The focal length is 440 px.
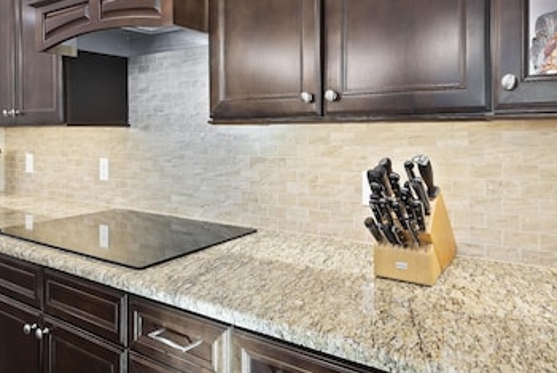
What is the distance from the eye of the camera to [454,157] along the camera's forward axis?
1.38 metres

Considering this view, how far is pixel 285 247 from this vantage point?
1593 mm

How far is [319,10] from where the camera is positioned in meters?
1.26

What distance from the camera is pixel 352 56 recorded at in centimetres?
122

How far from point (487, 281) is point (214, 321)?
0.74 meters

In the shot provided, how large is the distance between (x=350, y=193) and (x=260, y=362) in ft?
2.36

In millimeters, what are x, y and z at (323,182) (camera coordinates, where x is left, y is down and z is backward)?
(-183, -20, -1679)

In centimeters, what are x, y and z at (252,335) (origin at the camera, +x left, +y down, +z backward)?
(5, 35, -109)

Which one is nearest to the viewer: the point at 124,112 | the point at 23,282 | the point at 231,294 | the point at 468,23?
the point at 468,23

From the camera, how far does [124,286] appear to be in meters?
1.35

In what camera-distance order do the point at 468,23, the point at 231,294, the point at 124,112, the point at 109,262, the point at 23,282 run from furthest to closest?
1. the point at 124,112
2. the point at 23,282
3. the point at 109,262
4. the point at 231,294
5. the point at 468,23

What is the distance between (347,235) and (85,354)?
933 millimetres

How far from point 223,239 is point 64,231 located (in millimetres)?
688

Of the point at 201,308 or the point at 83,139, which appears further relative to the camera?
the point at 83,139

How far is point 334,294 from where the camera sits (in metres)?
1.15

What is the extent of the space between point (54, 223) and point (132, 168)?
0.45 meters

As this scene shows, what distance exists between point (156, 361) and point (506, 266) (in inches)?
41.5

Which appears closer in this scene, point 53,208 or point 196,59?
point 196,59

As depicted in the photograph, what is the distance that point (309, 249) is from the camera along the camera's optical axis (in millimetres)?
1563

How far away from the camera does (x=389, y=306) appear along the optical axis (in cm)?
105

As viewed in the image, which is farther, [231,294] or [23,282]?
[23,282]

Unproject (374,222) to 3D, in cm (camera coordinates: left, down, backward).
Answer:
(-27, 10, -121)

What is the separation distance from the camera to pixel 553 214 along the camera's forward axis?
4.00 ft
